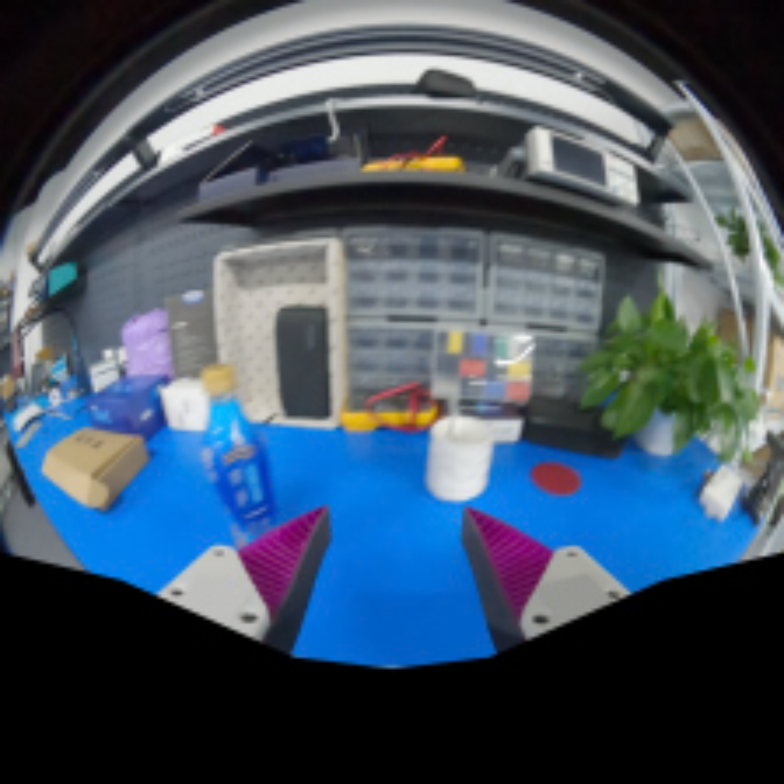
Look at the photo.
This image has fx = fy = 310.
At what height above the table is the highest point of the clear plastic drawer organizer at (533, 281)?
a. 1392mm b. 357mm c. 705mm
b. 357mm
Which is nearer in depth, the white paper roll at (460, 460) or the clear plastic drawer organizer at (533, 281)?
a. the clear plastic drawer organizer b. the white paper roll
b. the white paper roll
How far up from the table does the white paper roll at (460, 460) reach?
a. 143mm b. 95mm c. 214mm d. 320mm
b. 95mm
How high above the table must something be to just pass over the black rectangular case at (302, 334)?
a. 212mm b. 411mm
a. 212mm
